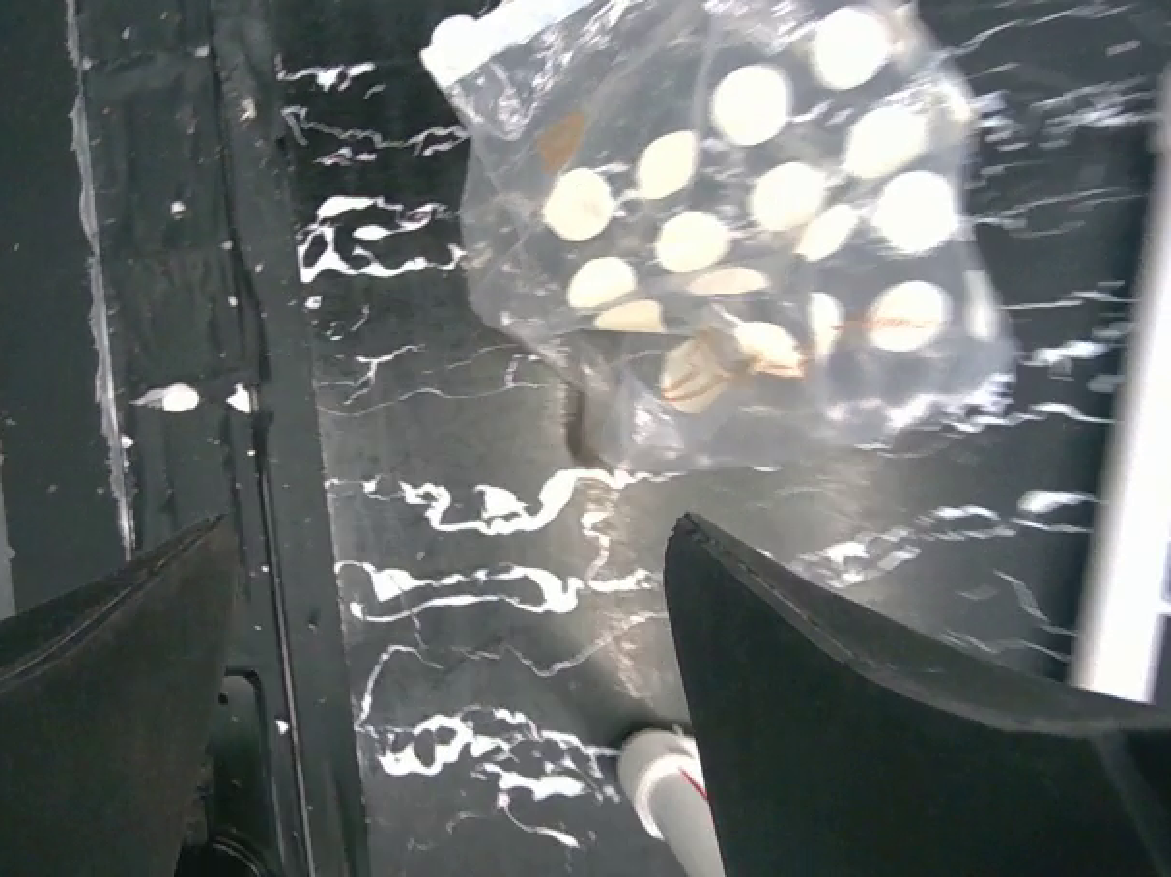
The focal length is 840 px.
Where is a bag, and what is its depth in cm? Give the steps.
Pixel: (714, 99)
Edges: (466, 245), (969, 147)
Size in the image = sqrt((969 - 466)**2 + (245 - 147)**2) = 512 px
Physical size ~ 21.0 cm
Depth = focal length * physical size / size in the image = 840 * 21.0 / 512 = 34.5 cm
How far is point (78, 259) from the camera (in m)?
0.391
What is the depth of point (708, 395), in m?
0.316
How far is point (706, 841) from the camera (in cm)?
28.1
